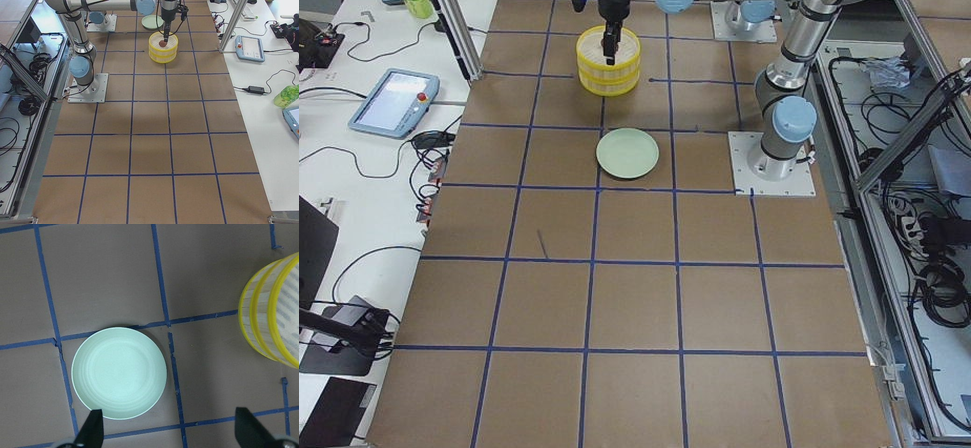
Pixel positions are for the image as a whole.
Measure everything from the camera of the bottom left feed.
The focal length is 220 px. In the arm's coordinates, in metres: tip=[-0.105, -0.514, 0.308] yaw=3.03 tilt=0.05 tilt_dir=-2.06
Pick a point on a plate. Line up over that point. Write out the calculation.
Plate: at (118, 372)
Where the gripper would land: (154, 354)
Offset right in the image ≈ -0.082 m
Offset up in the image ≈ -0.041 m
Image right, in the arm's axes = (cos(yaw), sin(yaw)) = (cos(3.03), sin(3.03)) = (-0.994, 0.111)
Image up, in the arm's axes = (-sin(yaw), cos(yaw)) = (-0.111, -0.994)
Move = offset right · image right + offset up · image up = -0.082 · (-0.994, 0.111) + (-0.041) · (-0.111, -0.994) = (0.086, 0.032) m
Goal = tip + move = (-0.105, -0.514) + (0.086, 0.032) = (-0.019, -0.482) m
Length of the move = √(0.086² + 0.032²) = 0.092 m
Lined up before moving (within 0.02 m)? 0.092 ≥ 0.02, so no
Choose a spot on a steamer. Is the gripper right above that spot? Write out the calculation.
Steamer: at (261, 331)
Where the gripper would land: (154, 354)
Offset right in the image ≈ 0.191 m
Offset up in the image ≈ 0.049 m
Image right, in the arm's axes = (cos(yaw), sin(yaw)) = (cos(3.03), sin(3.03)) = (-0.994, 0.111)
Image up, in the arm's axes = (-sin(yaw), cos(yaw)) = (-0.111, -0.994)
Move = offset right · image right + offset up · image up = 0.191 · (-0.994, 0.111) + 0.049 · (-0.111, -0.994) = (-0.195, -0.028) m
Goal = tip + move = (-0.105, -0.514) + (-0.195, -0.028) = (-0.300, -0.542) m
Length of the move = √((-0.195)² + (-0.028)²) = 0.197 m
Lined up (within 0.02 m)? 0.197 ≥ 0.02, so no
